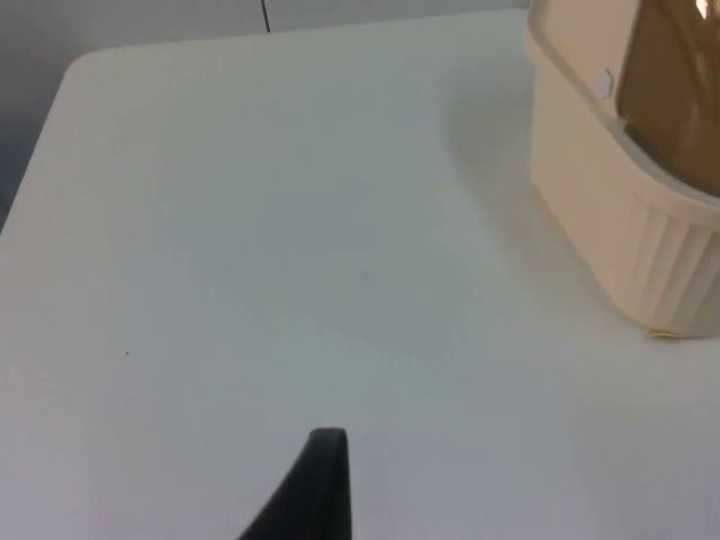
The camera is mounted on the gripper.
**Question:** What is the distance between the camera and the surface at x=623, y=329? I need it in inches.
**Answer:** 18.3

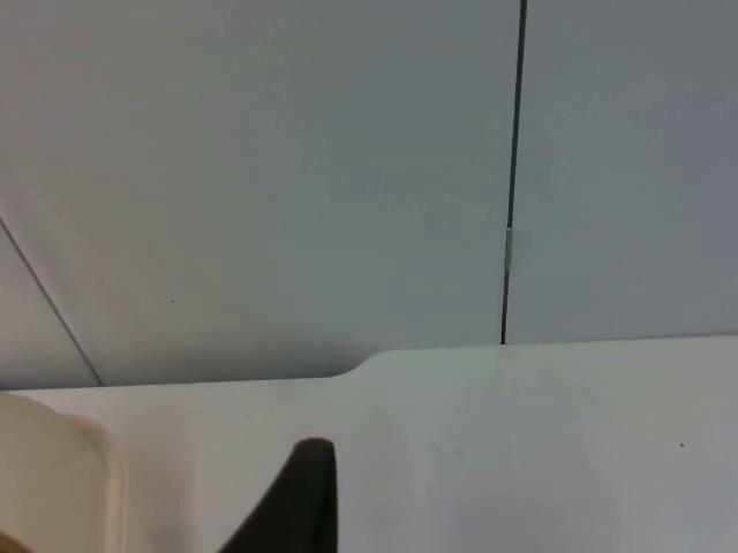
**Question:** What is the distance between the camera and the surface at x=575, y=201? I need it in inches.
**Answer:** 20.6

